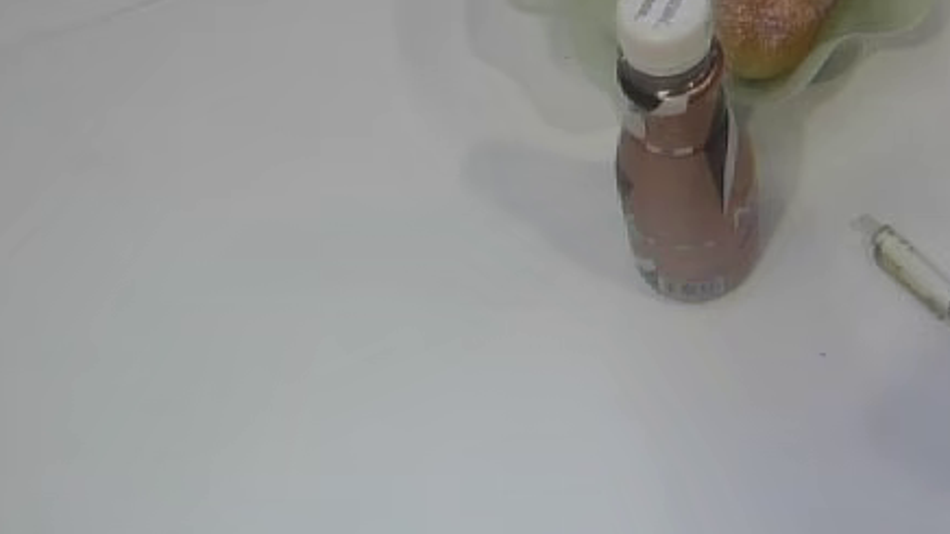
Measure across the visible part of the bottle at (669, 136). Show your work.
Real size ≈ 4.7 cm
Opposite edges: (619, 139), (741, 132)
Size in pixels = √((741 - 619)² + (139 - 132)²) = 122 px
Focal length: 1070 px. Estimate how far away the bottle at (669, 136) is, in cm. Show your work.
Depth = focal length × real size / size in pixels = 1070 × 4.7 / 122 = 41.2 cm
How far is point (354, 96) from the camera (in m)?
0.573
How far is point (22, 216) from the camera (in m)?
0.579
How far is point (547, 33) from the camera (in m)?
0.567
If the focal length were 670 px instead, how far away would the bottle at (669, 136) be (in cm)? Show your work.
Depth = focal length × real size / size in pixels = 670 × 4.7 / 122 = 25.8 cm
